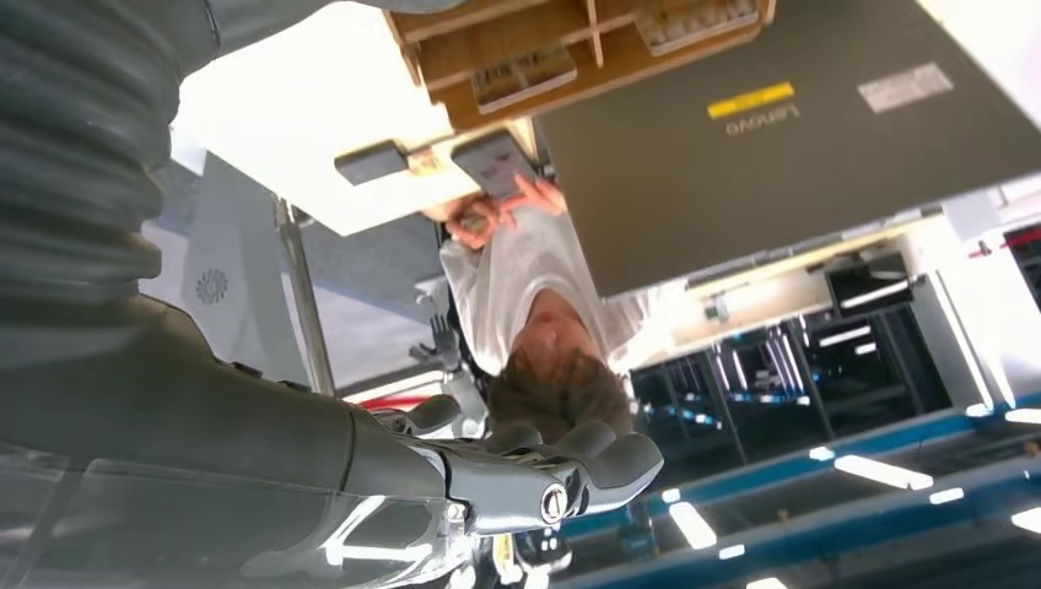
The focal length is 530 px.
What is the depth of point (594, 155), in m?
0.439
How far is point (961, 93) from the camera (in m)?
0.400
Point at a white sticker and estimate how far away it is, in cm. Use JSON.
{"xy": [905, 88], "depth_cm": 41.0}
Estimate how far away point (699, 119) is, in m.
0.434
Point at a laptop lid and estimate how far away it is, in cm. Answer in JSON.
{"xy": [797, 135], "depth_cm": 41.1}
